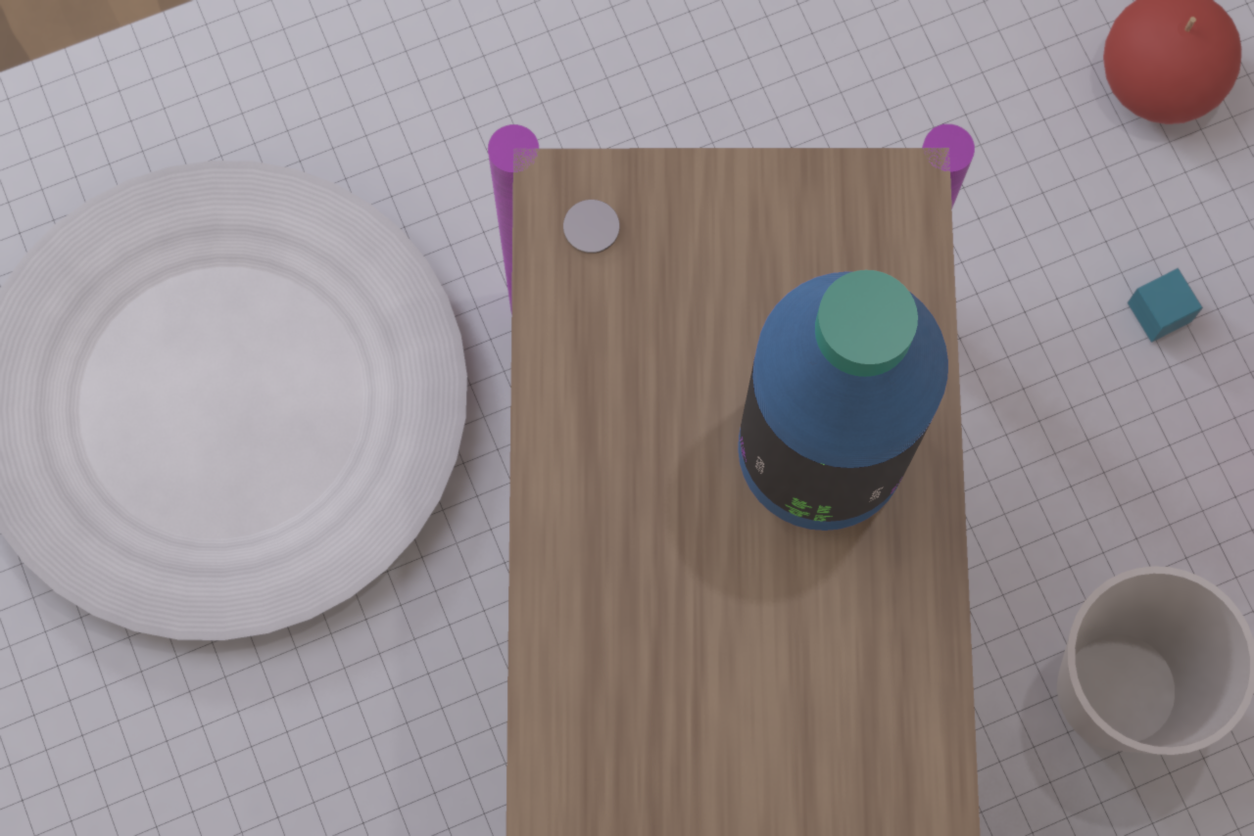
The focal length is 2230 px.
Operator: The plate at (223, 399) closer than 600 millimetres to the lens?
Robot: no
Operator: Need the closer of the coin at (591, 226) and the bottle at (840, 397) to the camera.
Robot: The nearer one is the bottle.
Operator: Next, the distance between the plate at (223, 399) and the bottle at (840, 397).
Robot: My estimate is 416 millimetres.
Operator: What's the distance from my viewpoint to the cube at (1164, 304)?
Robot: 1021 millimetres, roughly.
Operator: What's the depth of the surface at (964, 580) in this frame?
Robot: Somewhere near 811 millimetres.
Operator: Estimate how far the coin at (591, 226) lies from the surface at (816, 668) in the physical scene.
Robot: Just about 187 millimetres.
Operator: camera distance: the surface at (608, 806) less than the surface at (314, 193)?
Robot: yes
